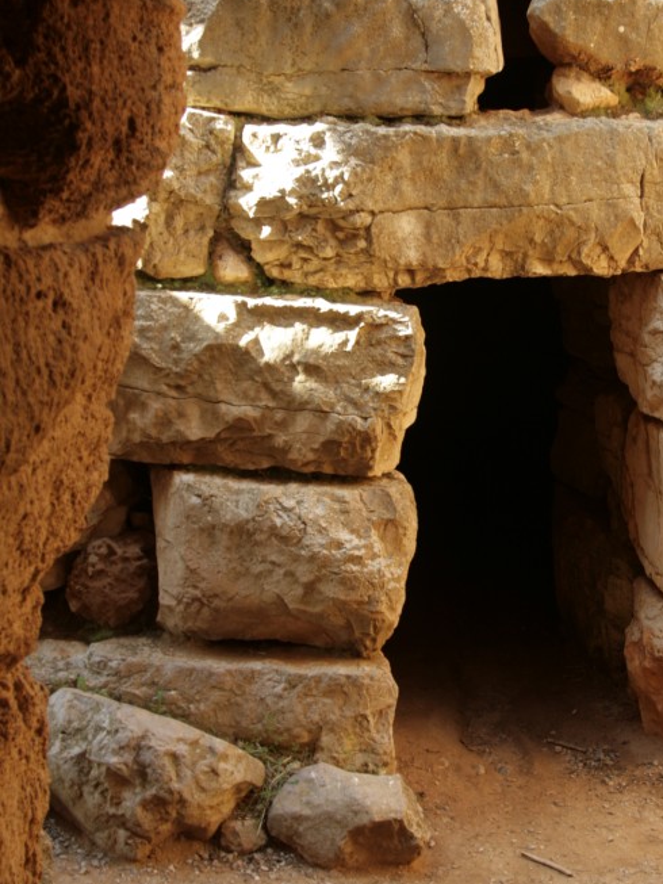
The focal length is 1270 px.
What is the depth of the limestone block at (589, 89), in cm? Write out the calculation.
Edges: (552, 71), (619, 106)
Real size ~ 27.9 cm
Size in pixels = sqrt((619 - 552)**2 + (106 - 71)**2) = 76 px
Distance from the camera = focal length * real size / size in pixels = 1270 * 27.9 / 76 = 466.2 cm
